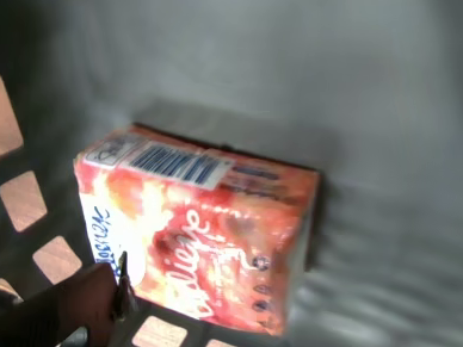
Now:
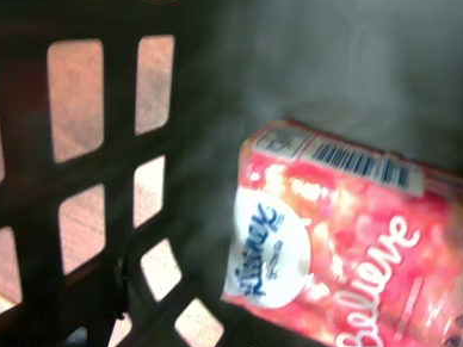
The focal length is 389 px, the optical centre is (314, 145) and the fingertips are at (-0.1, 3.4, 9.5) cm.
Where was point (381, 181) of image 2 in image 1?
[181, 180]
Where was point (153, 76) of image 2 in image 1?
out of view
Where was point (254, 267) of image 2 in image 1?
[108, 256]
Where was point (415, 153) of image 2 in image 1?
[242, 144]
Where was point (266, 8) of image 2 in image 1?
[83, 33]
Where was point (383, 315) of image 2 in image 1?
[203, 288]
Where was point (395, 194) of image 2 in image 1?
[189, 191]
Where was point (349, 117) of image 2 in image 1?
[183, 118]
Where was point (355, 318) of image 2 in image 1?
[186, 291]
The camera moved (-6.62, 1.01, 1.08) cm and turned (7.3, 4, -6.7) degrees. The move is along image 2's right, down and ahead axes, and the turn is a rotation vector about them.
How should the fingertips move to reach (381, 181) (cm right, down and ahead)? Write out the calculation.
In image 1: (181, 180)
Lens distortion: small
Corrected for the turn = (181, 180) rotated by (-7.3, -4, 6.7) degrees = (141, 214)
Shift in x = 141 - 381 = -240 px
Pixels from centre = 141 - 314 = -173 px
Depth = (focal length * move right - pixels from centre * move ahead) / shift = (389 * (-6.62) - (-173) * 1.08) / (-240) = (-2575.18 - (-186.84)) / (-240) = -2388.34 / (-240) = 10.0 cm
Right of the camera = (x - centre x) * depth / focal length = (381 - 314) * 10.0 / 389 = 1.7 cm
Down from the camera = (y - centre y) * depth / focal length = (181 - 145) * 10.0 / 389 = 0.9 cm
From the fingertips = (right, down, depth) - fingertips = (1.7, 0.9, 10.0) - (-0.1, 3.4, 9.5) = (1.8, -2.5, 0.5) cm
Between the fingers? no
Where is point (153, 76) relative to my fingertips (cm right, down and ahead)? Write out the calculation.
In image 1: out of view, so can't triangulate
Depth ≈ 10.3 cm
Right of the camera = (x - centre x) * depth / focal length = (153 - 314) * 10.3 / 389 = -4.3 cm
Down from the camera = (y - centre y) * depth / focal length = (76 - 145) * 10.3 / 389 = -1.8 cm
From the fingertips = (right, down, depth) - fingertips = (-4.3, -1.8, 10.3) - (-0.1, 3.4, 9.5) = (-4.2, -5.2, 0.8) cm
Between the fingers? no
